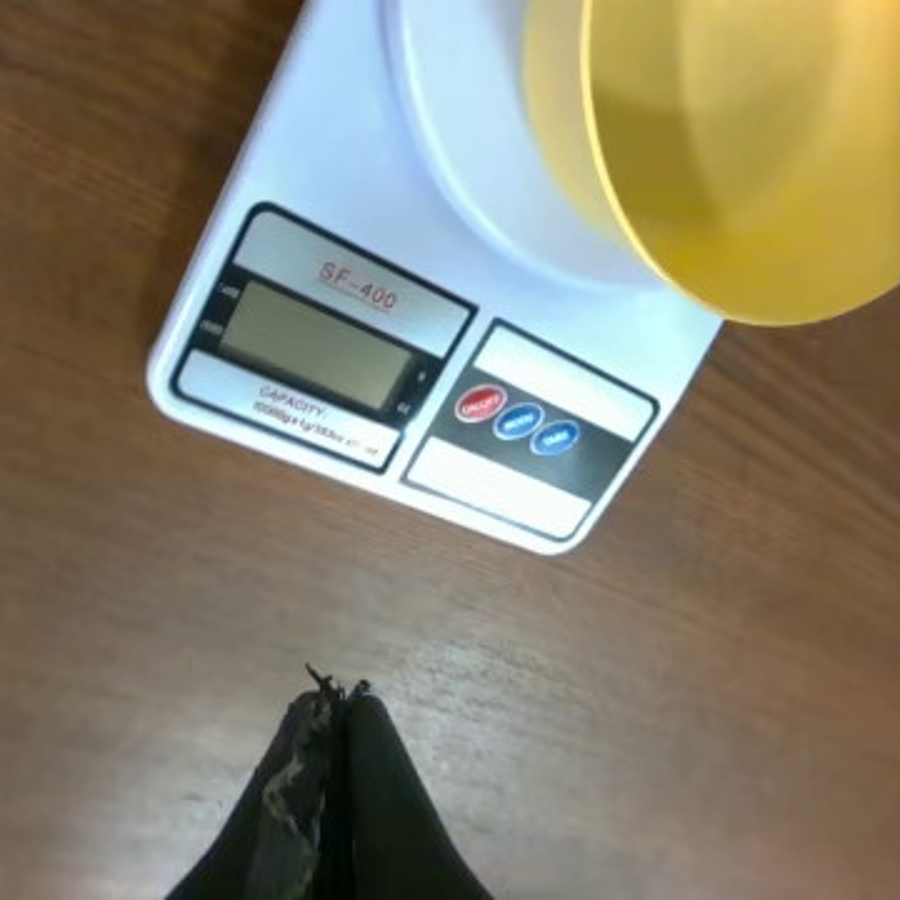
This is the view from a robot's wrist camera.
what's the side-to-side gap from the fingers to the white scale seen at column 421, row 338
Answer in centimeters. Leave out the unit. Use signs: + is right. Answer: 1.9
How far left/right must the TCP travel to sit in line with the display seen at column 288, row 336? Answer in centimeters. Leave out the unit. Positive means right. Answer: -1.7
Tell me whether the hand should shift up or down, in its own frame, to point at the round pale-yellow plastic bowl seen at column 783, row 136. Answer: up
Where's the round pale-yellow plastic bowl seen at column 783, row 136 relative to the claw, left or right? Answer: right
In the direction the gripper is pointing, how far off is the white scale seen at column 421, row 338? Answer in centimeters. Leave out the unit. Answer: 14.6
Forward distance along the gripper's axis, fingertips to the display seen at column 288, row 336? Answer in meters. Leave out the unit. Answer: 0.137
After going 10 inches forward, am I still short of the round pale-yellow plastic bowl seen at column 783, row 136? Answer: no
